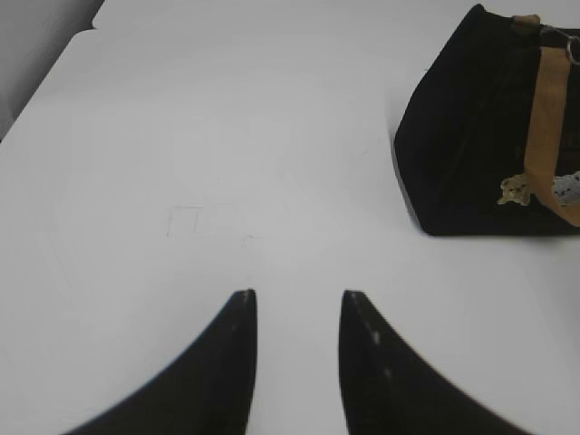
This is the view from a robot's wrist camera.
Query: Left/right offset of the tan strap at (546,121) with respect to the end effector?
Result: Right: 8.1 inches
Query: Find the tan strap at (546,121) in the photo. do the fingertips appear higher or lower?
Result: Lower
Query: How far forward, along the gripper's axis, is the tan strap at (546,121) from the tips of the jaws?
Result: 10.4 inches
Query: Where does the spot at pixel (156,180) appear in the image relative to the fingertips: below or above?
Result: Above
